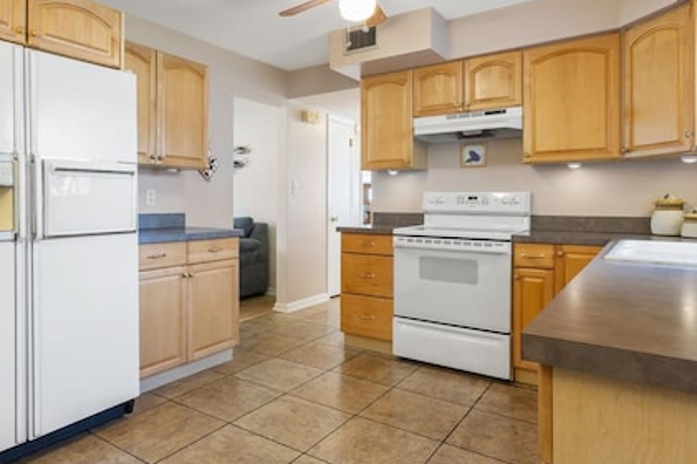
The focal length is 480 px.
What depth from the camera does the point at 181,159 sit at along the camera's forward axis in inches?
126

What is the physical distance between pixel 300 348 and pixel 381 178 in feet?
5.35

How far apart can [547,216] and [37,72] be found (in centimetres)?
328

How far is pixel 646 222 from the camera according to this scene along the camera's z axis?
10.8 ft

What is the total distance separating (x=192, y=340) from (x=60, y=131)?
4.93 ft

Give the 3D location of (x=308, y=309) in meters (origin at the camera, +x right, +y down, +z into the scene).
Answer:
(-0.44, 0.80, 5.01)

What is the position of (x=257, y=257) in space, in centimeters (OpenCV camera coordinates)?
(-108, 30, 549)

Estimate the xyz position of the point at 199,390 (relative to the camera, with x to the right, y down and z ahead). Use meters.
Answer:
(-0.90, 0.94, 2.81)

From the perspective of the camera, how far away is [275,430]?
2.36m

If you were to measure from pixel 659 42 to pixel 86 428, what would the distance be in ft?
12.2

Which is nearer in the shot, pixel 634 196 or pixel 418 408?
pixel 418 408

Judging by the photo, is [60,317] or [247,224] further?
[247,224]

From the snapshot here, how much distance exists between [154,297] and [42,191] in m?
0.96

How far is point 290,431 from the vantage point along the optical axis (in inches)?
92.6

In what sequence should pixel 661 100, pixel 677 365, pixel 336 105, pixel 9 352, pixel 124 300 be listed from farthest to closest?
pixel 336 105
pixel 661 100
pixel 124 300
pixel 9 352
pixel 677 365

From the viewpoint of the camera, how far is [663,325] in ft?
2.84

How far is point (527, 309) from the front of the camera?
306 centimetres

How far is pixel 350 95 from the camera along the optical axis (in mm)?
4725

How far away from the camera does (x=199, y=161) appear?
3.34m

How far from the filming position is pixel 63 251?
80.7 inches

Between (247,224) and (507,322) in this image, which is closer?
(507,322)

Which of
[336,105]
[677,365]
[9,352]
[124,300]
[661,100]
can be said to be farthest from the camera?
[336,105]

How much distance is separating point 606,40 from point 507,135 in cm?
82
